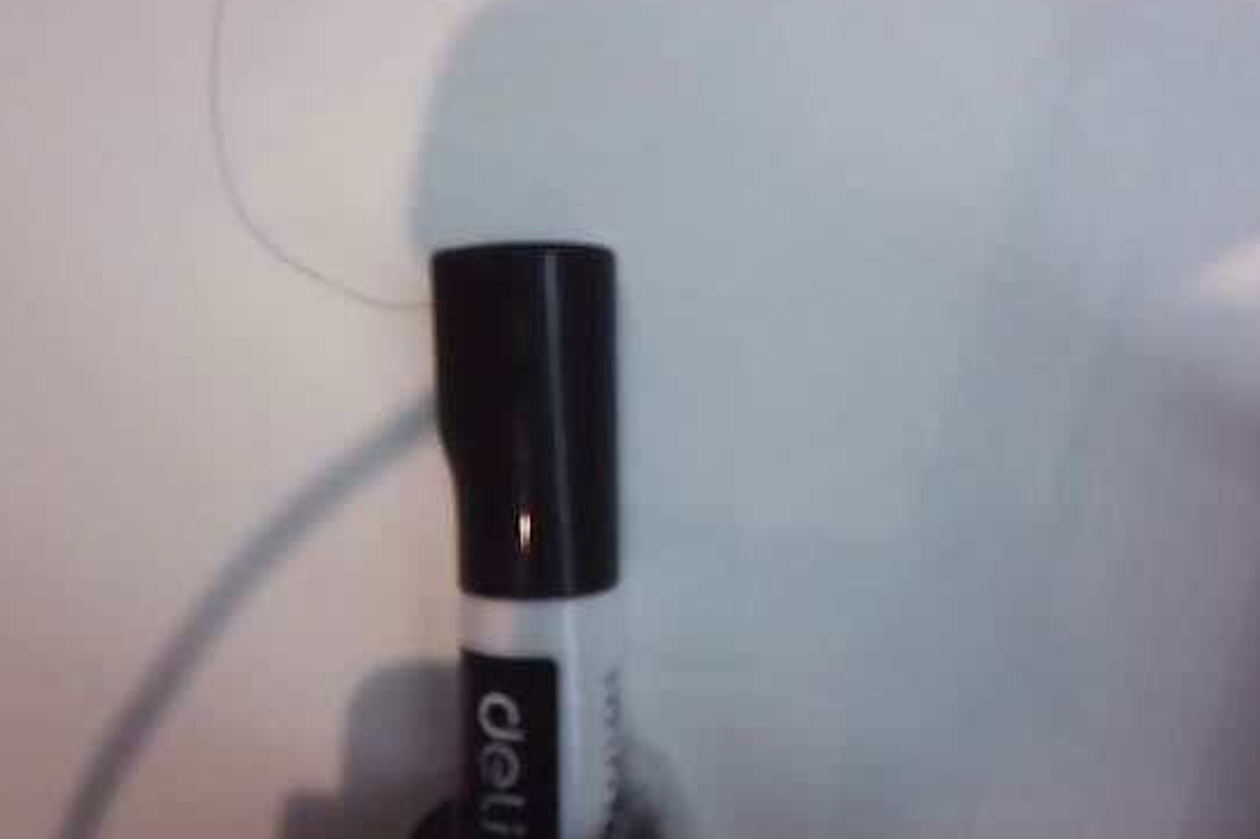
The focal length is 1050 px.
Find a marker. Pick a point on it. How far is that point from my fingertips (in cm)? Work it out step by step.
Where the fingertips would meet: pixel (537, 819), depth ≈ 9.6 cm
Marker: pixel (526, 375), depth ≈ 9.2 cm
Ahead = object depth − fingertip depth = 9.2 − 9.6 = -0.4 cm
Right of the fingertips ≈ -0.1 cm
Down from the fingertips ≈ -4.0 cm
Total distance = √(ahead² + right² + down²) = √((-0.4)² + (-0.1)² + (-4.0)²) = 4.0 cm
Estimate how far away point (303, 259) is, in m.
0.110
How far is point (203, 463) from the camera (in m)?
0.113
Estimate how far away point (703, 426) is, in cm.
10.4
